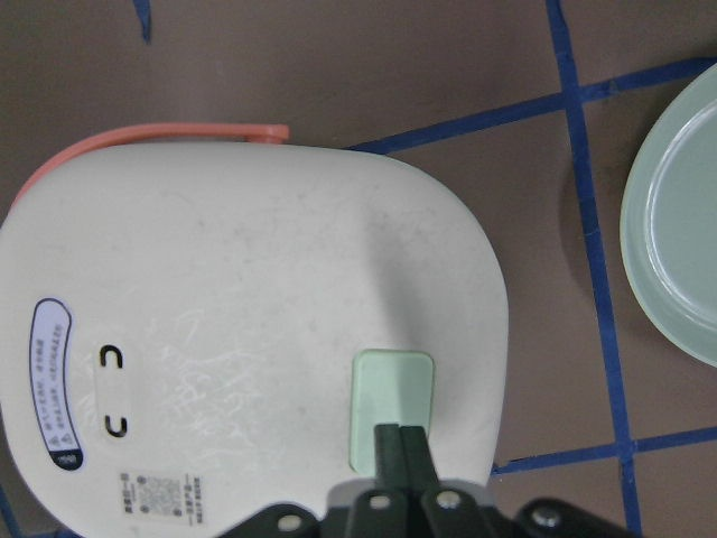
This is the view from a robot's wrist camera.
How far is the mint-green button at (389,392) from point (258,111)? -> 23.0 cm
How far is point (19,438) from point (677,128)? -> 35.4 cm
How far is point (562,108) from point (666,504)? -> 29.0 cm
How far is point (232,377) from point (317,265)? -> 4.8 cm
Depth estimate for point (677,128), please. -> 29.7 cm
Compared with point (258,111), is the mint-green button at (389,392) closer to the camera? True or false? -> true
